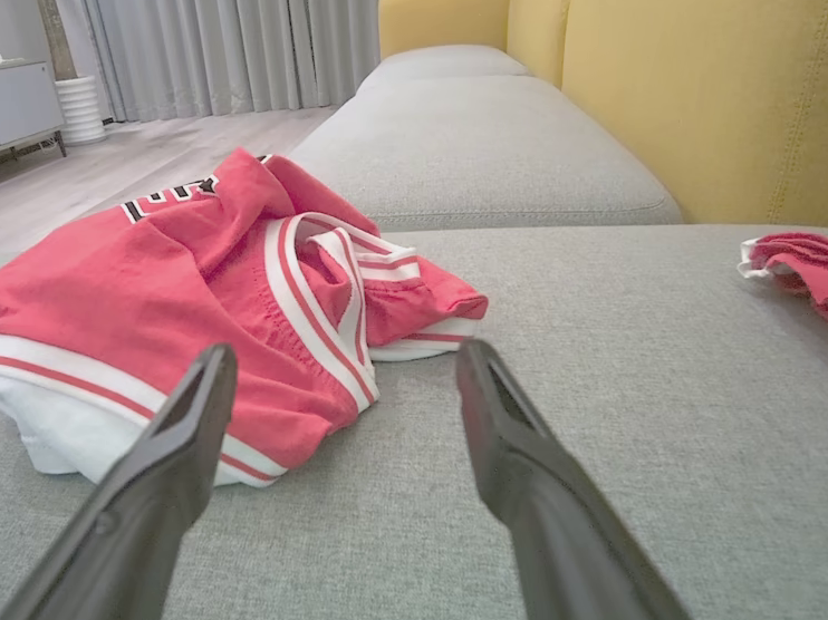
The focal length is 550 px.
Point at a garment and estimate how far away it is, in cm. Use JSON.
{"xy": [204, 304], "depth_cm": 22.4}
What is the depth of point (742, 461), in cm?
21.2
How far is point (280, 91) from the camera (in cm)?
372.8
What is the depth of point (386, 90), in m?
1.346
